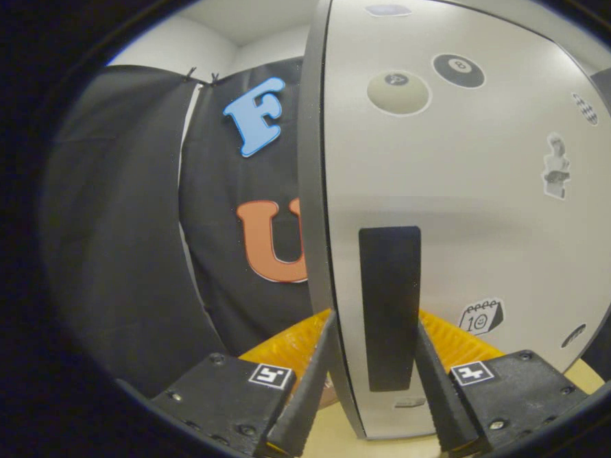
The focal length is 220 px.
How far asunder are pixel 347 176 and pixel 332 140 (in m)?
0.032

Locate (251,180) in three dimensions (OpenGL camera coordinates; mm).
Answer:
(-185, 178, -701)

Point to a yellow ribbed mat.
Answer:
[459, 339]

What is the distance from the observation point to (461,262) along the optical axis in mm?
124

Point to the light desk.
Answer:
[329, 437]

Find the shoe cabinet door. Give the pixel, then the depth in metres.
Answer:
(466, 203), 0.119 metres

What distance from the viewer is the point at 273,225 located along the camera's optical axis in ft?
2.250

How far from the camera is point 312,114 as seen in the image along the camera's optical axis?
0.143 m

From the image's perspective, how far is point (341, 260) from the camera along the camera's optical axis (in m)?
0.146

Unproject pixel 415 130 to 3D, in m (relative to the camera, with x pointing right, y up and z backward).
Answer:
(0.071, 0.079, -0.124)

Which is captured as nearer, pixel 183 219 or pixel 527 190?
pixel 527 190

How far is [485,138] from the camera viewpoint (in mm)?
108

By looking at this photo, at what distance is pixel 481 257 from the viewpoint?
11.9 centimetres

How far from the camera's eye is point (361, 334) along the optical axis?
146mm

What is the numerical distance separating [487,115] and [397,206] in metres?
0.118

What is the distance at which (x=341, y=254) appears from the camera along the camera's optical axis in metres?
0.145

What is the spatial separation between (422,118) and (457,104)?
0.038m

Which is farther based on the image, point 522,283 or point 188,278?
point 188,278

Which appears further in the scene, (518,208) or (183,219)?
(183,219)

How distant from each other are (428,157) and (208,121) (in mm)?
920
